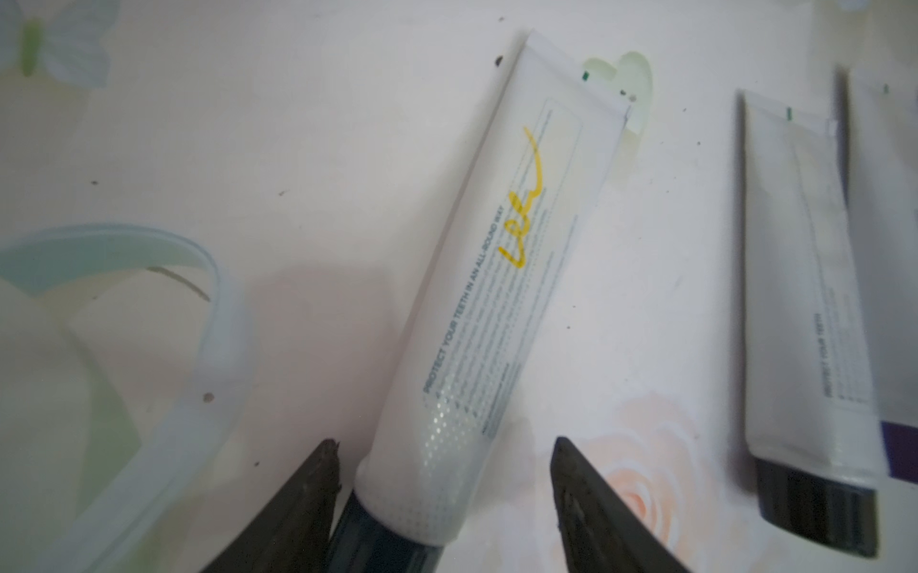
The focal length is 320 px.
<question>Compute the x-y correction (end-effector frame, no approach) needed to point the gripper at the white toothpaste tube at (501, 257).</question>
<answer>Aligning the claw with the white toothpaste tube in the gripper's frame takes 1.5 cm to the right and 4.9 cm up.</answer>
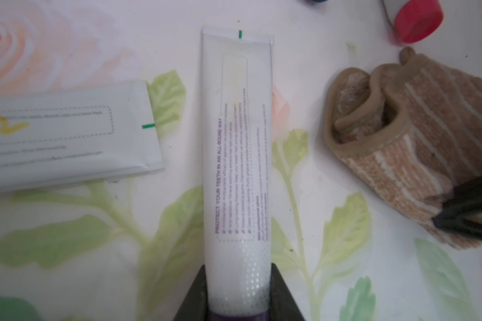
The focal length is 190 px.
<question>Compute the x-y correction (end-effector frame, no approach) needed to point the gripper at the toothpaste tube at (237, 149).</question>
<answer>Aligning the claw with the toothpaste tube in the gripper's frame takes 0.2 cm to the left and 5.1 cm up.</answer>
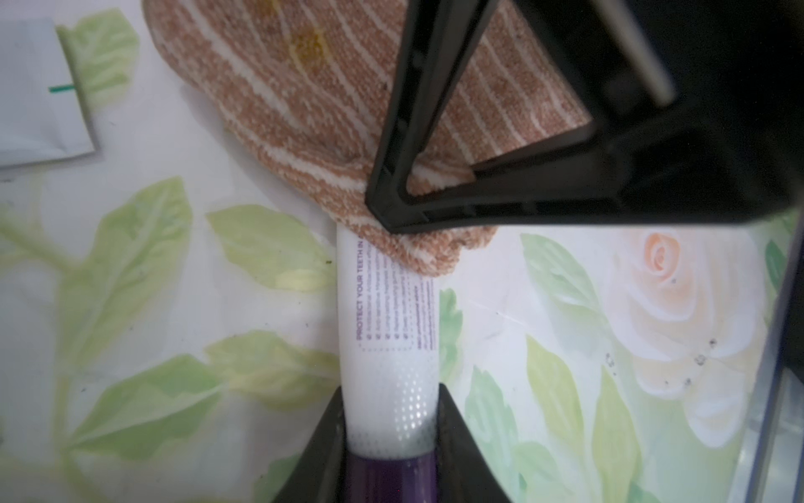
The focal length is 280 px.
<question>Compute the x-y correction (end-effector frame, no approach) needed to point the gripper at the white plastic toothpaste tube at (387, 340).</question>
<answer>Aligning the claw with the white plastic toothpaste tube in the gripper's frame takes 0.3 cm to the left and 2.7 cm up.</answer>
